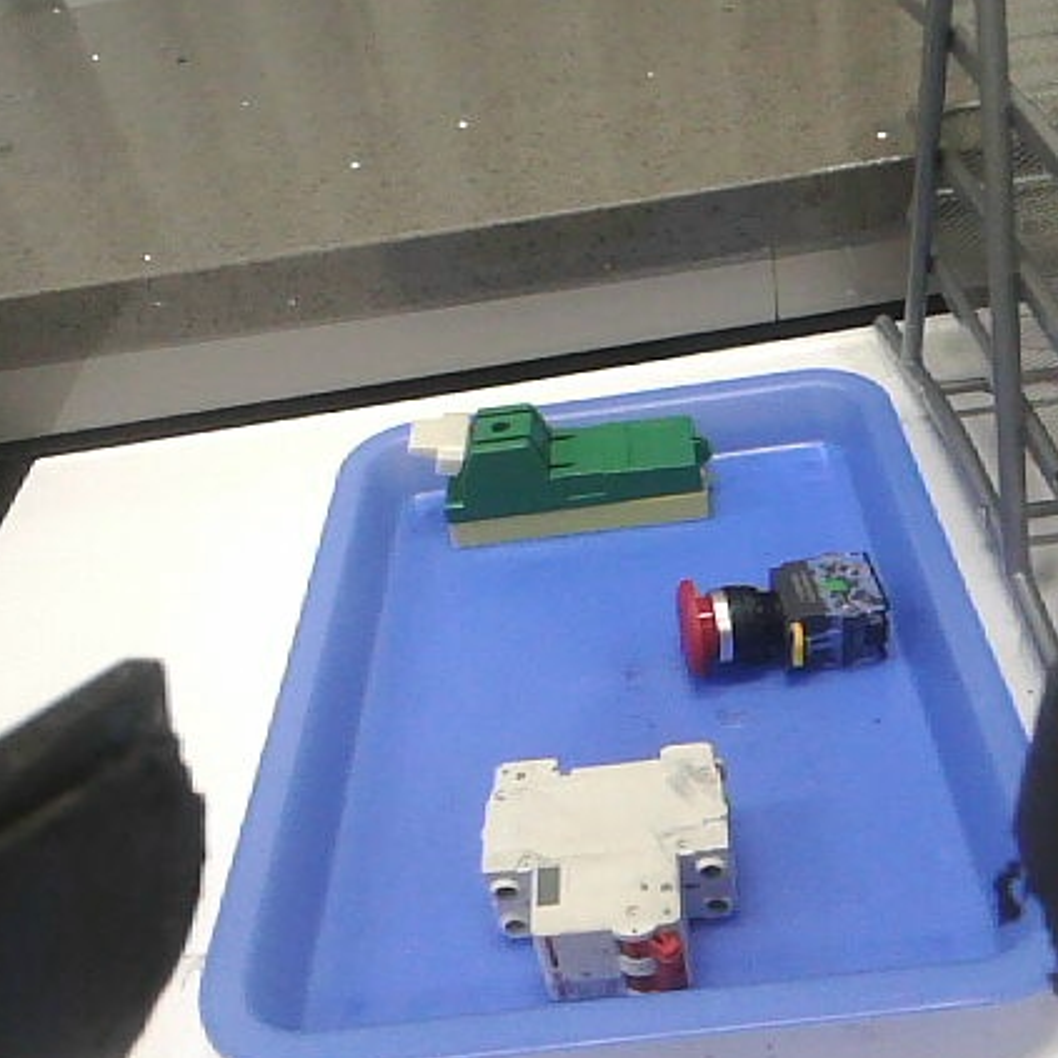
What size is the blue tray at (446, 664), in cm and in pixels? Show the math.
Physical span ≈ 25.5 cm
Opposite edges: (263, 758), (999, 676)
Apparent span = √((999 - 263)² + (758 - 676)²) = 741 px
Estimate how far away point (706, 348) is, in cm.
67.8
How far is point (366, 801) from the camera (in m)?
0.444
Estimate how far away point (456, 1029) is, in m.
0.338
